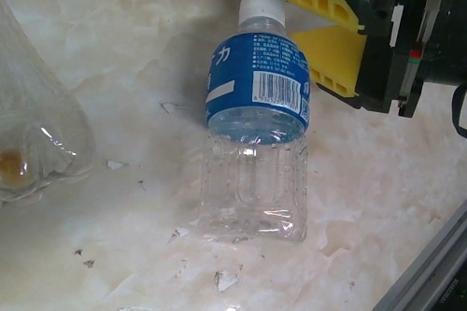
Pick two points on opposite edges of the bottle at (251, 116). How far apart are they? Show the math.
True span: about 6.0 cm
Opposite edges: (206, 114), (308, 119)
Apparent span = sqrt((308 - 206)^2 + (119 - 114)^2) = 102 px
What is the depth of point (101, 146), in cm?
20.3
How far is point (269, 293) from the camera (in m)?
0.257
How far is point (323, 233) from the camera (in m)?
0.296
